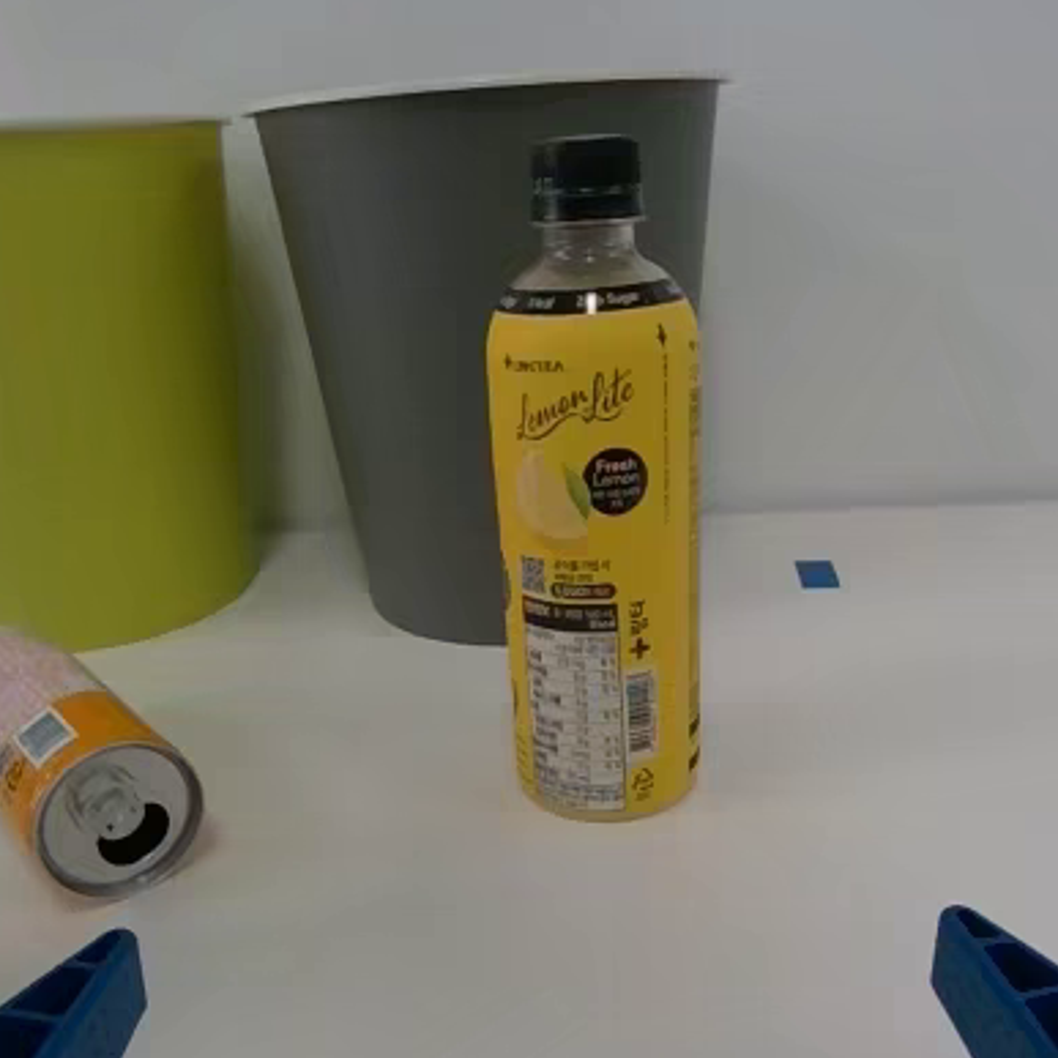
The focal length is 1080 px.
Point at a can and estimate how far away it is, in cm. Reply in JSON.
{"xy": [69, 758], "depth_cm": 31.9}
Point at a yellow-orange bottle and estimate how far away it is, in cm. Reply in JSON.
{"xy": [594, 515], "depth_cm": 30.7}
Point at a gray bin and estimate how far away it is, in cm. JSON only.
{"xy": [422, 351], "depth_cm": 42.6}
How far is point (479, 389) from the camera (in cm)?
43.0
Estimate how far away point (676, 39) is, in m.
0.527
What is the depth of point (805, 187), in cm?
55.8
